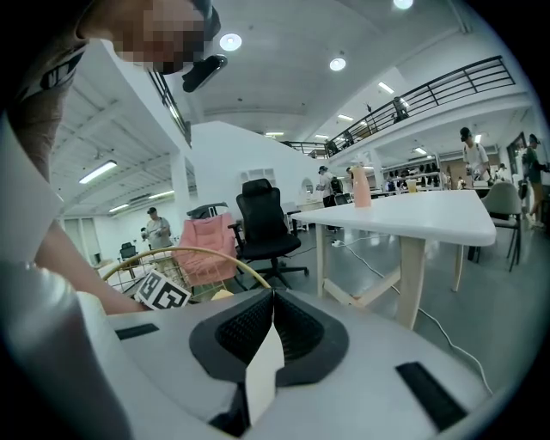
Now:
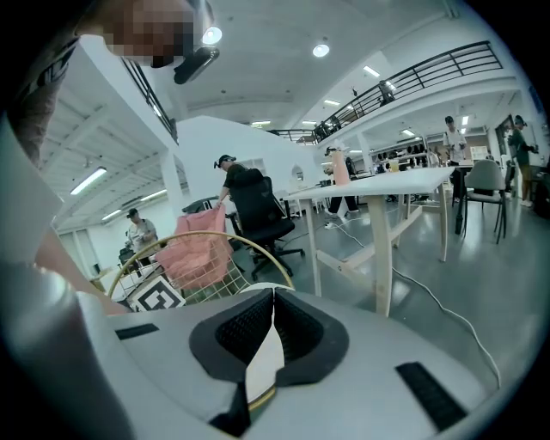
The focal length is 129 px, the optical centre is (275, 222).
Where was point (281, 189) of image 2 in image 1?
[289, 201]
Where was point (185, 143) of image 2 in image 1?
[198, 147]
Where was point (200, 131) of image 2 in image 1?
[214, 136]
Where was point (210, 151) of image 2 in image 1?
[222, 158]
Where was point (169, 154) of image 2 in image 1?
[180, 156]
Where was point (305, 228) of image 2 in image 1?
[311, 244]
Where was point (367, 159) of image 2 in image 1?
[378, 176]
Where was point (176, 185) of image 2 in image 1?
[184, 187]
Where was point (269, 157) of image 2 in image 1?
[280, 168]
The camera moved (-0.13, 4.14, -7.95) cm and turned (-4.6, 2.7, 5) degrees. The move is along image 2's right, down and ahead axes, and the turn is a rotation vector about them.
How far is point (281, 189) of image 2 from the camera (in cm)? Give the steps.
In image 1: (289, 201)
Lens distortion: small
Corrected for the turn = (289, 201) rotated by (4.6, -2.7, -5) degrees = (281, 189)
Shift in x = 281 − 281 = 0 px, too small to triangulate
Depth by eye ≈ 362.0 cm
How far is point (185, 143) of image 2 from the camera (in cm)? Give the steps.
In image 1: (198, 147)
Lens distortion: too large to triangulate
Depth by eye ≈ 258.9 cm
